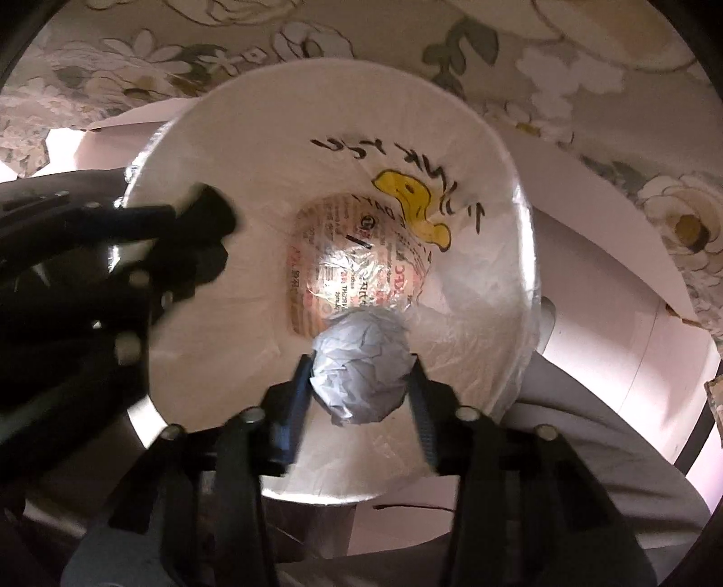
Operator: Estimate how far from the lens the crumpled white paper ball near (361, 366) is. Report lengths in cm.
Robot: 9.5cm.
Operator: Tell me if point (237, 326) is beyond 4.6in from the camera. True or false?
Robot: True.
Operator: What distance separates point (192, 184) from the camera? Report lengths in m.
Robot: 0.166m.
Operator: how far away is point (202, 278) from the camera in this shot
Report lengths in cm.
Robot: 9.8cm.
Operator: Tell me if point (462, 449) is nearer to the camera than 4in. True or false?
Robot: True.
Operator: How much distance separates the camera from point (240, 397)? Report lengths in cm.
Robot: 20.7cm.
